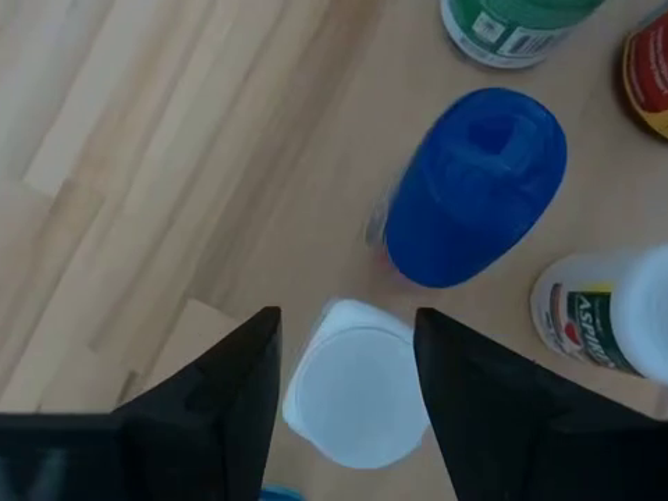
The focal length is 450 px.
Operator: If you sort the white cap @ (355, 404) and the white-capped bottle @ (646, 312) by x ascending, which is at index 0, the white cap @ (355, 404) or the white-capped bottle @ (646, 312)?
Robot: The white cap.
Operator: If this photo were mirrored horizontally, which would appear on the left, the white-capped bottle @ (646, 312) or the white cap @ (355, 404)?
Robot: The white-capped bottle.
